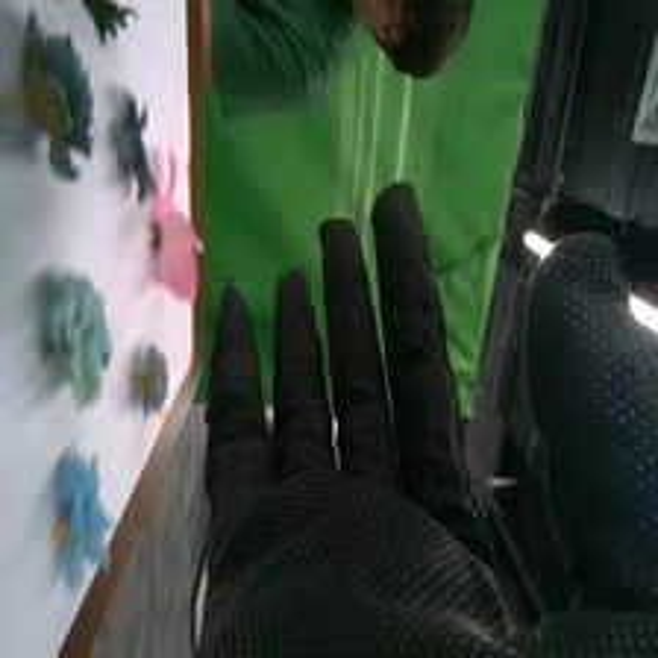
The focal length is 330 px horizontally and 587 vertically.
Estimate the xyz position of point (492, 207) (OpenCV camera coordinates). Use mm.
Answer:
(686, -289, 1418)

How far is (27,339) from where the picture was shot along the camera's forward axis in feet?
0.57

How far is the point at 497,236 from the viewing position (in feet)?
4.75

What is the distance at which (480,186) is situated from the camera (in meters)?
1.40

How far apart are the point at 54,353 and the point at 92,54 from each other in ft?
0.36

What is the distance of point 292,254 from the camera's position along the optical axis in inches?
54.41

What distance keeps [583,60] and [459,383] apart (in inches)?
64.89

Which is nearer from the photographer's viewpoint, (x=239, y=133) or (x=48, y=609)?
(x=48, y=609)

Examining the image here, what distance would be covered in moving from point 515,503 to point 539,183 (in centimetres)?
133.8

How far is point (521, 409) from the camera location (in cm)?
241.5

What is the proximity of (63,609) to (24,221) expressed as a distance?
13.7cm

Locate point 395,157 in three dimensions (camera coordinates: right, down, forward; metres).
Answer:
(0.256, -0.388, 1.347)

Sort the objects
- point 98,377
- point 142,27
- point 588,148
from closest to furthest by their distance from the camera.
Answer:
point 98,377, point 142,27, point 588,148

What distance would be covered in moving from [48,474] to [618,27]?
2.74m

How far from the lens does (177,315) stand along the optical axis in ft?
1.21

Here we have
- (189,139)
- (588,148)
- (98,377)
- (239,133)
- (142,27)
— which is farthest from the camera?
(588,148)

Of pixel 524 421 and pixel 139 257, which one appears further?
pixel 524 421

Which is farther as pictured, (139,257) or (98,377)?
(139,257)

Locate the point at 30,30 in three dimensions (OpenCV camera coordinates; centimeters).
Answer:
(-15.0, -8.3, 16.4)

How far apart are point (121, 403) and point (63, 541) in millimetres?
73

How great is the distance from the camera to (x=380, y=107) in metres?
1.32

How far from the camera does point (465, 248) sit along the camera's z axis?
144.3 cm

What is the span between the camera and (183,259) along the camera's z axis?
0.30m
